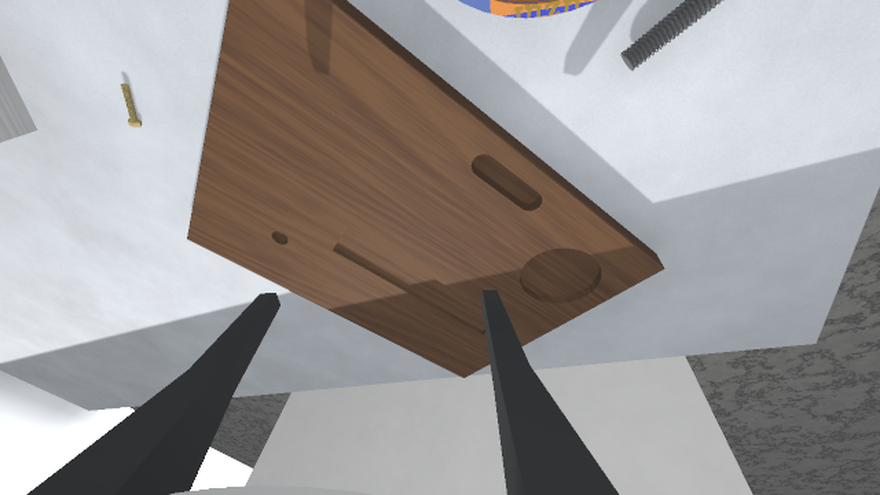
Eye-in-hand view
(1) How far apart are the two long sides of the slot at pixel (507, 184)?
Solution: 11 mm.
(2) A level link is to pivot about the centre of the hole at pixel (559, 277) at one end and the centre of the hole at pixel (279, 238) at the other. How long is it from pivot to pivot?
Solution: 161 mm.
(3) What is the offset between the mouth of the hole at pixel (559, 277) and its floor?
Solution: 5 mm.
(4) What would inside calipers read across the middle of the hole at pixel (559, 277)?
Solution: 43 mm.
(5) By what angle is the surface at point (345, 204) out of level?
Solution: 0°.
